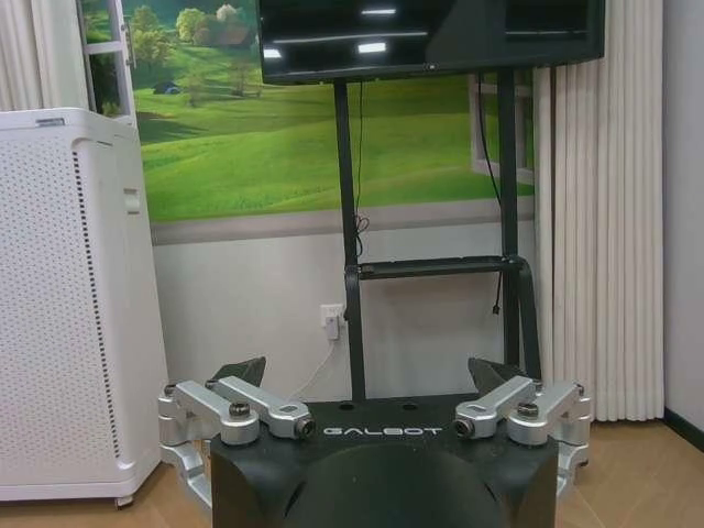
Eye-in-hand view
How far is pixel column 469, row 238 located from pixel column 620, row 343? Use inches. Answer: 23.2 inches
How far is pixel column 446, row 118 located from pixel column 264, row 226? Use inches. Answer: 28.7 inches
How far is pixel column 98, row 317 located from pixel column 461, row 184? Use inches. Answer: 46.2 inches
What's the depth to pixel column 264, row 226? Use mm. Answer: 1546 millimeters
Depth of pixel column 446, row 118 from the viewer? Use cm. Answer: 145.9 centimeters
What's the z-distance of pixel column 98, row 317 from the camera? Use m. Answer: 1.079 meters
